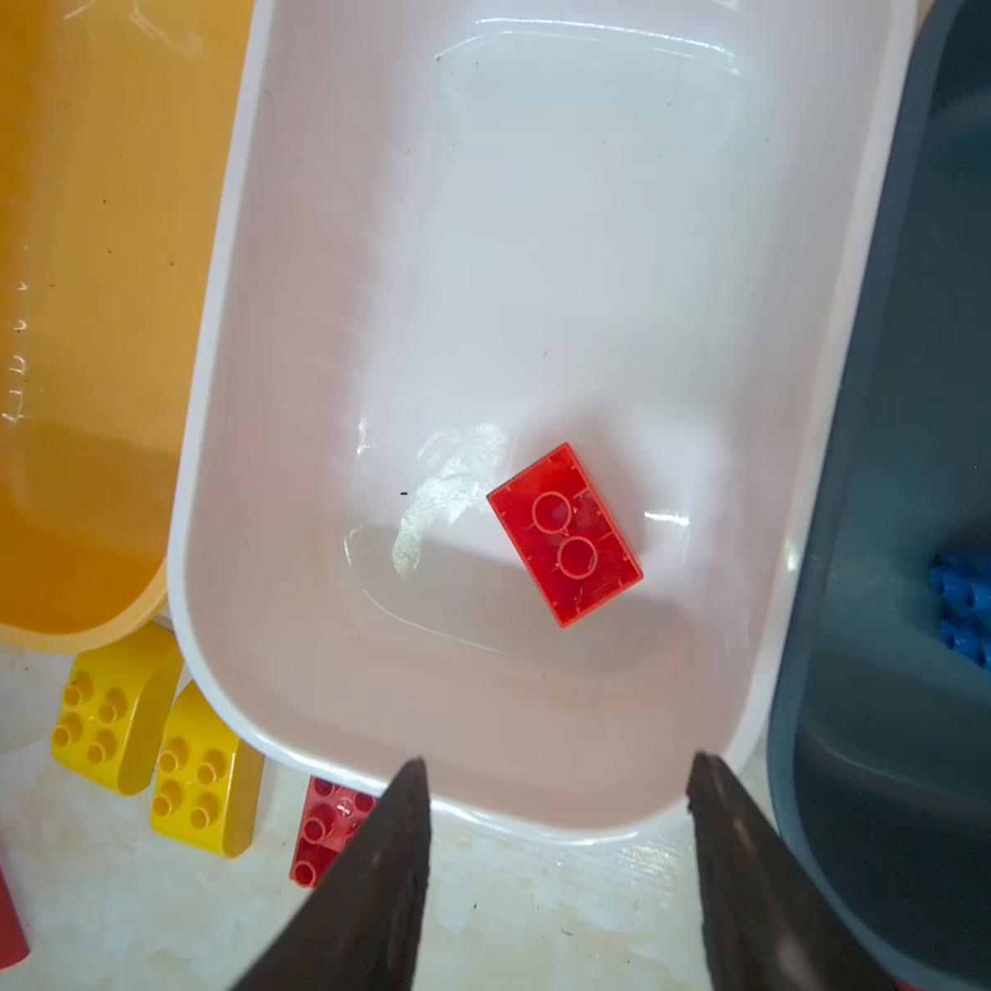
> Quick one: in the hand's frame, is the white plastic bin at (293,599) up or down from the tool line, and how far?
down: 34 mm
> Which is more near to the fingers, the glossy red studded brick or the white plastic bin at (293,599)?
glossy red studded brick
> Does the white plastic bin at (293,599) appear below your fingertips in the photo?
no
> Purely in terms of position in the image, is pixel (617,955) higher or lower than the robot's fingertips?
lower
